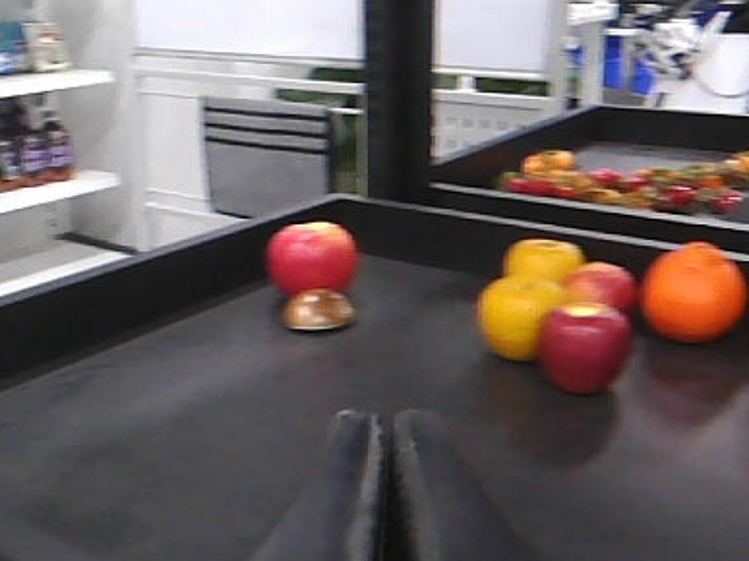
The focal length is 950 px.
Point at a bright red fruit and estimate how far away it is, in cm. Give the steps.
Position in the image: (314, 254)
Edge pixels: (268, 261), (357, 254)
Size in pixels = √((357 − 268)² + (261 − 254)²) = 89 px
Physical size ≈ 9.5 cm
Distance = focal length × physical size ÷ size in pixels = 950 × 9.5 ÷ 89 = 101.4 cm
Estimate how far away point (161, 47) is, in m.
2.418
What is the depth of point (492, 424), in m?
0.764
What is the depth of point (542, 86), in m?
1.830
